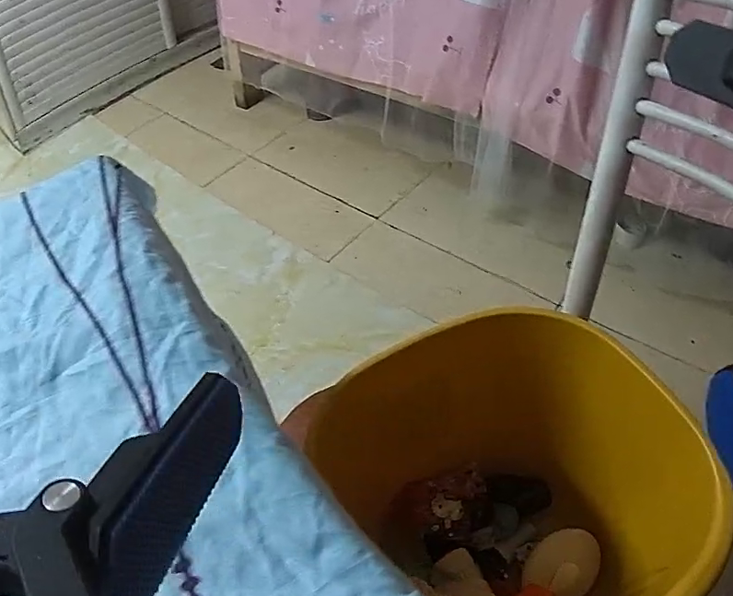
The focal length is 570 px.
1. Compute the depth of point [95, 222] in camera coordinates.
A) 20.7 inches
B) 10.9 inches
B
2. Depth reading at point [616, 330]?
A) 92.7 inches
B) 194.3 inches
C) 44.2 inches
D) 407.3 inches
C
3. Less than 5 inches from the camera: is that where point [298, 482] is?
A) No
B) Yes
A
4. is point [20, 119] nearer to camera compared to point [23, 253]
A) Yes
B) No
B
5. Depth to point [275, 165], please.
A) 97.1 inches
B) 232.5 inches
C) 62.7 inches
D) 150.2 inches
C
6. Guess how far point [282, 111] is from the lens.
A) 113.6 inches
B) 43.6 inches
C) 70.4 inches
C
